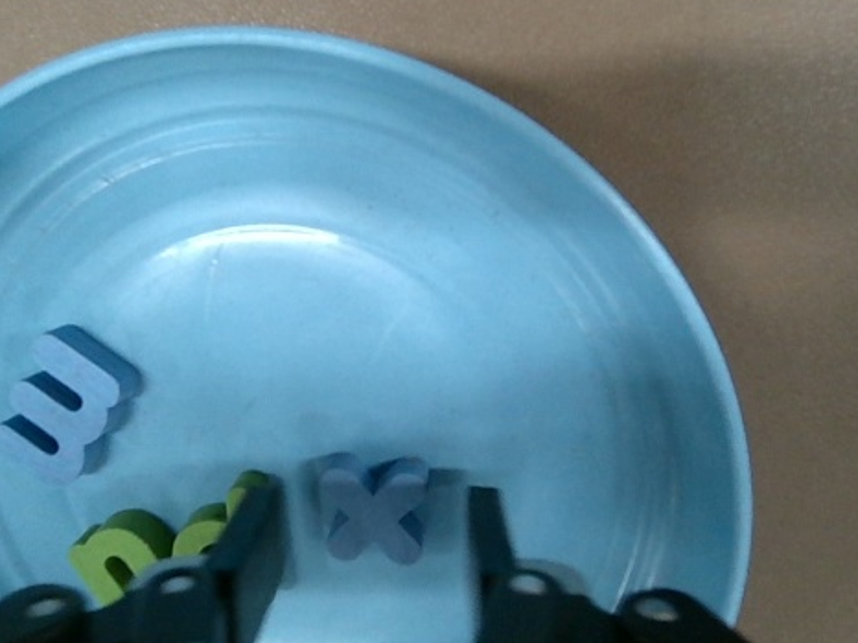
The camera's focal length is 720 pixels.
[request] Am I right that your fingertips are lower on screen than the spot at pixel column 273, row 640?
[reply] No
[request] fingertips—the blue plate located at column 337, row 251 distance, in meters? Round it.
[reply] About 0.07 meters
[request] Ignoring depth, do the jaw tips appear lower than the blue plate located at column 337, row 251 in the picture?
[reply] Yes
